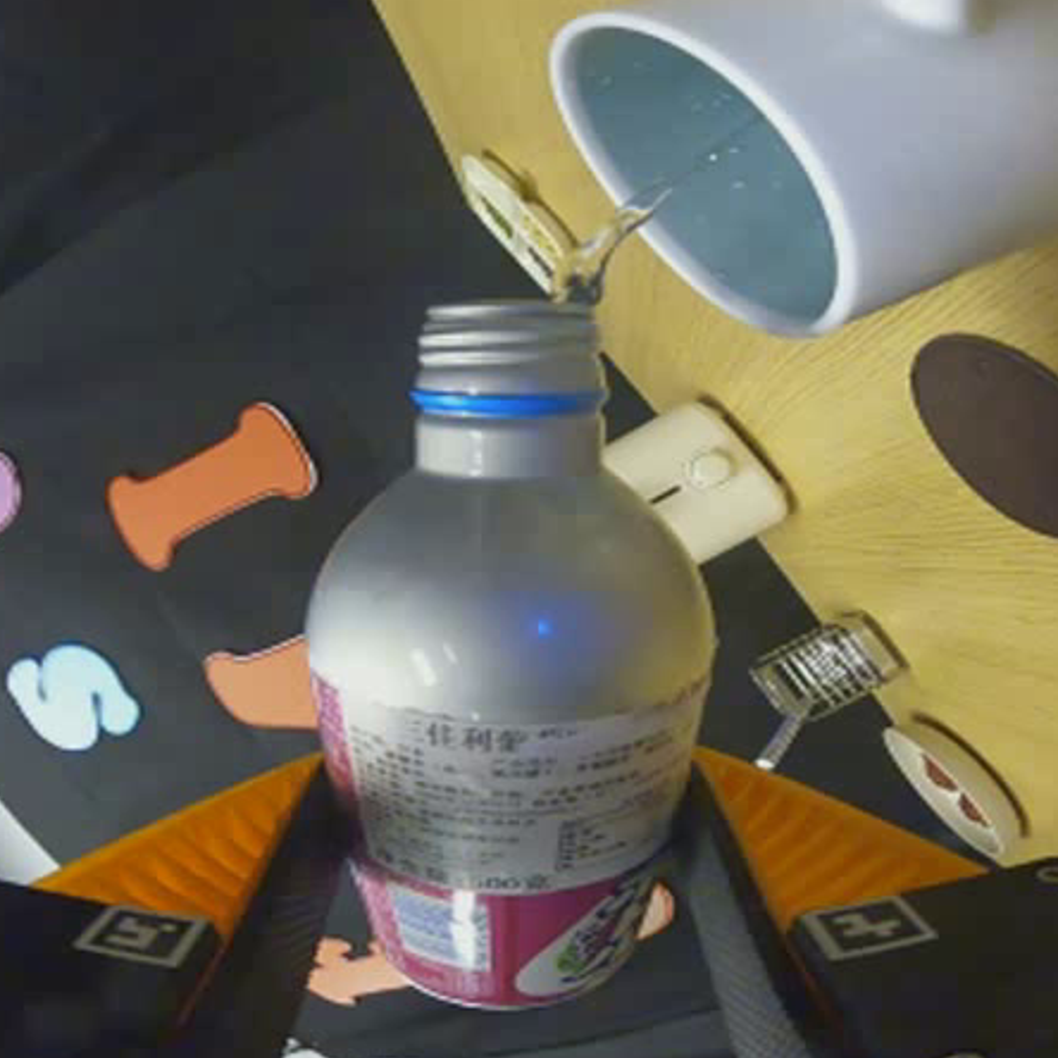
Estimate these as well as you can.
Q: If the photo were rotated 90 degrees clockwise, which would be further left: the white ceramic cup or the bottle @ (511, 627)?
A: the bottle
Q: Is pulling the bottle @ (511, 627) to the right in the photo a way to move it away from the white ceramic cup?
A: no
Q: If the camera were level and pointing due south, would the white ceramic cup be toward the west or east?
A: west
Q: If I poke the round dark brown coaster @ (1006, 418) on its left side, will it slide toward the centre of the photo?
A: no
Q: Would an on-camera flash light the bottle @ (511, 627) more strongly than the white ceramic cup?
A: no
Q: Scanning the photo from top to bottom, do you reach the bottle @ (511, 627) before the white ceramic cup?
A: no
